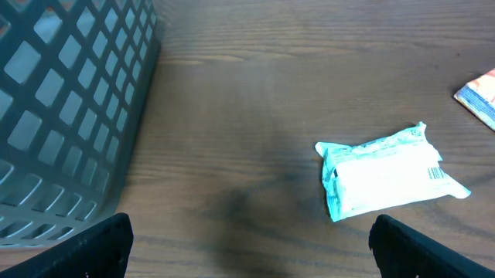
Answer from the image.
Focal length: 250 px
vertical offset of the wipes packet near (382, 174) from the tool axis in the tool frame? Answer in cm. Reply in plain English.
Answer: The TCP, moving up or down in the gripper's own frame to center on the wipes packet near (382, 174), needs to go 6.3 cm down.
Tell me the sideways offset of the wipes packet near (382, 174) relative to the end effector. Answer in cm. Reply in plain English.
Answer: The side-to-side move that centers the gripper on the wipes packet near (382, 174) is 12.7 cm to the right.
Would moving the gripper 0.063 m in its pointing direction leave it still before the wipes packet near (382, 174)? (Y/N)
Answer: Y
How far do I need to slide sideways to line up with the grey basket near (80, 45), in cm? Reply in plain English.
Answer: The horizontal offset in the image from the tool tip to the grey basket near (80, 45) is 13.6 cm to the left.
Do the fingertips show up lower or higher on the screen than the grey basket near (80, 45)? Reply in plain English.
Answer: The fingertips are lower in the picture.
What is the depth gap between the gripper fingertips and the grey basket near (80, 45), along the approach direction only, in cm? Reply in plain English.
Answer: To be level with the grey basket near (80, 45), the gripper must still advance 14.1 cm.
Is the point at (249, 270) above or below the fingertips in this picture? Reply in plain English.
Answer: The point at (249, 270) appears below the fingertips in the picture.
